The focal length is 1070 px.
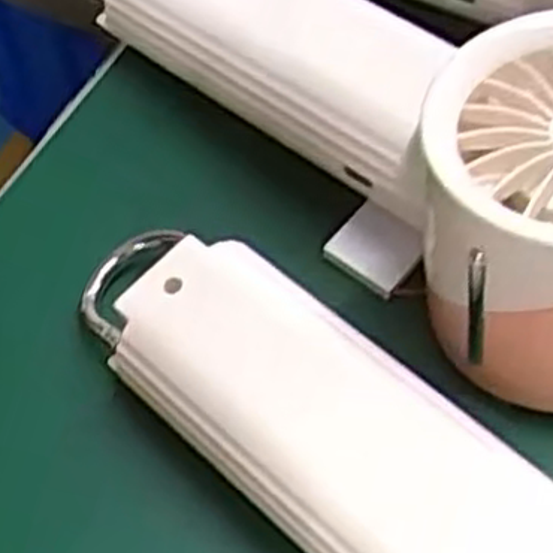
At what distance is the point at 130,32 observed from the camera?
0.285 metres

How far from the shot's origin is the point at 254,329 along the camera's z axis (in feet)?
0.723

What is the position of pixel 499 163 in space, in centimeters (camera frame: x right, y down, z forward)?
(4.4, -2.2, 21.1)

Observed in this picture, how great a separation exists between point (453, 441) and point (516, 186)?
2.00 inches

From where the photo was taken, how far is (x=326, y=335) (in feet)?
0.719

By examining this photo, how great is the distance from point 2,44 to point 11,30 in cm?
3.8

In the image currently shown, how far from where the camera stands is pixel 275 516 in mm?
211

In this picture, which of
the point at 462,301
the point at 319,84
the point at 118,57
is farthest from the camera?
the point at 118,57

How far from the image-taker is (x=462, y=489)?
197mm

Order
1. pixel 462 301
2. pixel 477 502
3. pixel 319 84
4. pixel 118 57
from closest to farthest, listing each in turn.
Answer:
pixel 477 502 → pixel 462 301 → pixel 319 84 → pixel 118 57

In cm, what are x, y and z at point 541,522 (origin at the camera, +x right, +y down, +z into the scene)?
(4.8, 4.4, 19.0)

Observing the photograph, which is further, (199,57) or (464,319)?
(199,57)

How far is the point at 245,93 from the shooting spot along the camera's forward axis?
258 mm

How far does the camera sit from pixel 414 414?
207 millimetres

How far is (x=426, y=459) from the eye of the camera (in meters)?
0.200

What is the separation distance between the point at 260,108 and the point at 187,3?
0.108ft

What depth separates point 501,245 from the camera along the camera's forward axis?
0.198 m

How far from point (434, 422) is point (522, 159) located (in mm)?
54

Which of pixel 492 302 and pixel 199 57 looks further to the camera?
pixel 199 57

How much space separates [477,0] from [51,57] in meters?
0.765

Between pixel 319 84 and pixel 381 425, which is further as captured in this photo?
pixel 319 84

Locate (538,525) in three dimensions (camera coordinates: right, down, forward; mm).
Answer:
(47, 44, 189)

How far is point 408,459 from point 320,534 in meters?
0.022
